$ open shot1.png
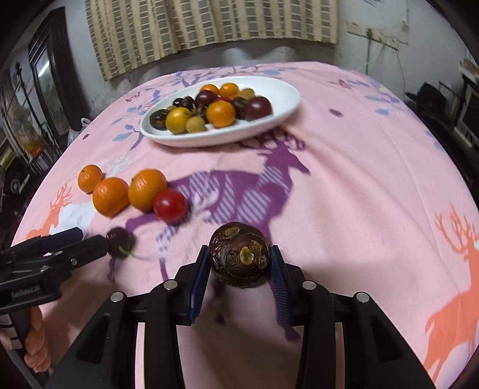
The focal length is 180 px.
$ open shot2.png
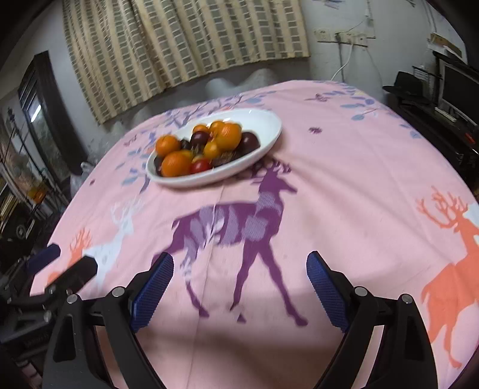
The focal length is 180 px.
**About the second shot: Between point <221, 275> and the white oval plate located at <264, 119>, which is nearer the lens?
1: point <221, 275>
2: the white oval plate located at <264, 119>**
1: point <221, 275>

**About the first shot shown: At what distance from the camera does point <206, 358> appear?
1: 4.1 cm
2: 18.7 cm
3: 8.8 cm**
3: 8.8 cm

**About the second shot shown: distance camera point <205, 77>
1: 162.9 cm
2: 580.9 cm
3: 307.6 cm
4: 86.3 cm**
4: 86.3 cm

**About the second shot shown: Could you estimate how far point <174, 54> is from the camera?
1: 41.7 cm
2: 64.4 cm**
2: 64.4 cm

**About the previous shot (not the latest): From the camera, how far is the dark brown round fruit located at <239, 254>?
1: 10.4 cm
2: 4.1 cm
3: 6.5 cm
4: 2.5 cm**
1: 10.4 cm

